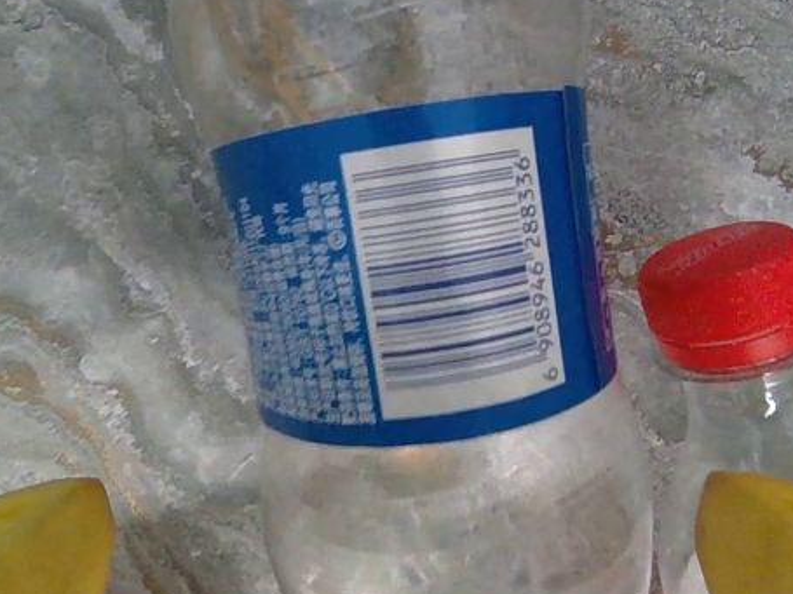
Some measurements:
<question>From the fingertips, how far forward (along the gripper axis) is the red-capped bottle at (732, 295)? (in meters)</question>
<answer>Looks like 0.033 meters.</answer>
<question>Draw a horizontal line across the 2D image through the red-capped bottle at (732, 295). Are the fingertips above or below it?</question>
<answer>In the 2D image, the fingertips are below the red-capped bottle at (732, 295).</answer>
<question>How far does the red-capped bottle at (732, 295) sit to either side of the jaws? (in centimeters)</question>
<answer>Roughly 5.6 centimeters right for the red-capped bottle at (732, 295).</answer>
